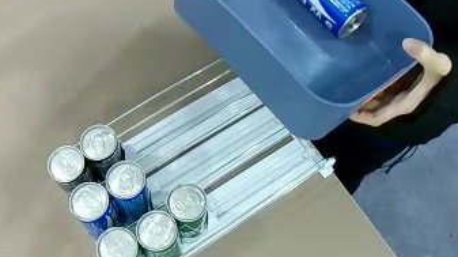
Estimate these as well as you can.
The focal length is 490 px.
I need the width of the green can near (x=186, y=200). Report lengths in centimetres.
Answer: 4.6 centimetres
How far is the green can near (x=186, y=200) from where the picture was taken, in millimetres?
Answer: 614 millimetres
